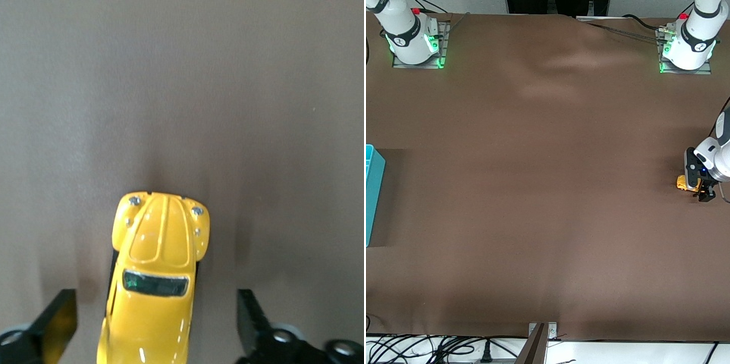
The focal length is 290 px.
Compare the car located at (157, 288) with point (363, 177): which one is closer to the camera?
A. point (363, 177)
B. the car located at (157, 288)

B. the car located at (157, 288)

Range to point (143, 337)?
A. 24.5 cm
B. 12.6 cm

B. 12.6 cm

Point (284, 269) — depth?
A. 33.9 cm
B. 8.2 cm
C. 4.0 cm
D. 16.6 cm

D. 16.6 cm

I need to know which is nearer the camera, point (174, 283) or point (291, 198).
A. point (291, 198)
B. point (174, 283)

B. point (174, 283)

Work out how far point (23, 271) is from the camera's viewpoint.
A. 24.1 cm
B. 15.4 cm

B. 15.4 cm

